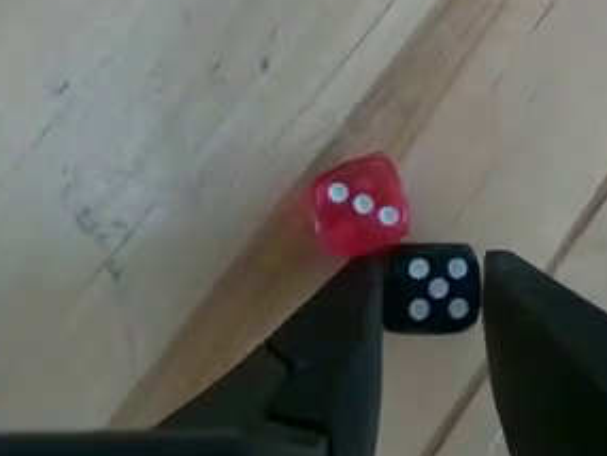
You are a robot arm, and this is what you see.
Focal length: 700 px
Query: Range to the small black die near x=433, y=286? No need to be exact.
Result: ~10 centimetres
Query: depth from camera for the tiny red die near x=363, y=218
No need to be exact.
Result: ~10 centimetres
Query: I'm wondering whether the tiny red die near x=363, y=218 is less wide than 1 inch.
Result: yes
